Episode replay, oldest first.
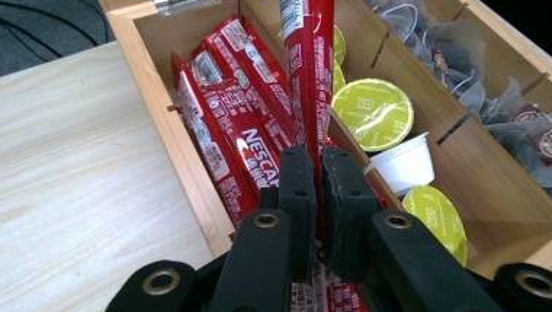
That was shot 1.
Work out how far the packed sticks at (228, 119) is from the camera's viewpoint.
6.2in.

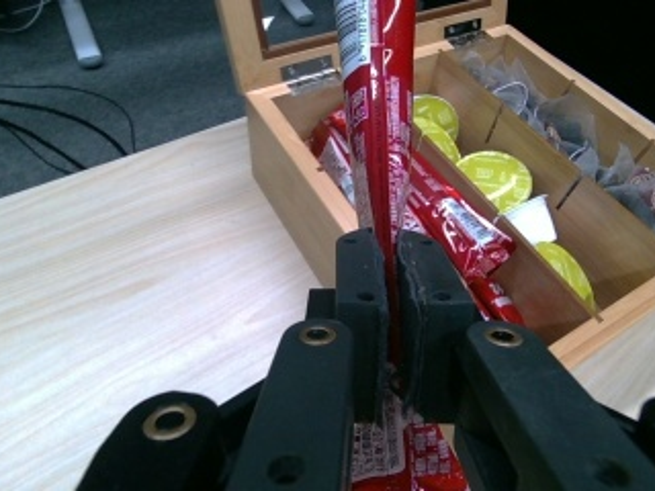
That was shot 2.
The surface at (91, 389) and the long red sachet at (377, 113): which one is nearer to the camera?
The long red sachet at (377, 113).

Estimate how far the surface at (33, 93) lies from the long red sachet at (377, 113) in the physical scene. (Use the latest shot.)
62.0in.

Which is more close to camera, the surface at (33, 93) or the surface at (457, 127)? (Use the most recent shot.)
The surface at (457, 127).

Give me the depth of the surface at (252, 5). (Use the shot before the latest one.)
7.7in.

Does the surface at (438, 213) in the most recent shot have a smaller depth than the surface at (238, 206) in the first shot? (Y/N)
N.

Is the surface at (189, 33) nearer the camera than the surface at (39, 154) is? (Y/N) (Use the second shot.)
N.

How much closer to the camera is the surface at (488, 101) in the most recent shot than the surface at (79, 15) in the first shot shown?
33.5in.

